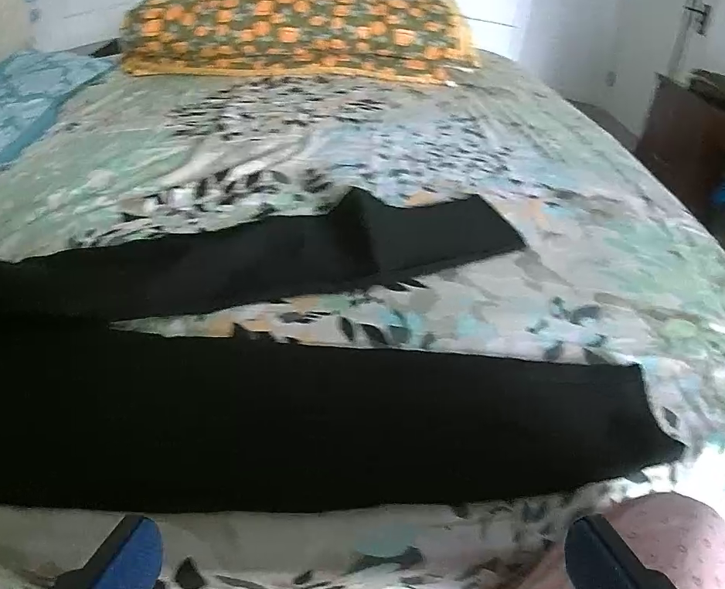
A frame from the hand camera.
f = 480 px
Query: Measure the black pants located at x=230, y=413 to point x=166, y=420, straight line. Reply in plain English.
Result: As the crow flies, the black pants located at x=230, y=413 to point x=166, y=420 is 5.6 centimeters.
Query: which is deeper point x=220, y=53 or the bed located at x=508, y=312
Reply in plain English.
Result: For point x=220, y=53 versus the bed located at x=508, y=312, the deeper object is point x=220, y=53.
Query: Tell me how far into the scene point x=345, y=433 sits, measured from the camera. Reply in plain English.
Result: The range from the camera to point x=345, y=433 is 36.3 centimeters.
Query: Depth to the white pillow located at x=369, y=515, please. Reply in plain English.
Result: I can't find the white pillow in this picture.
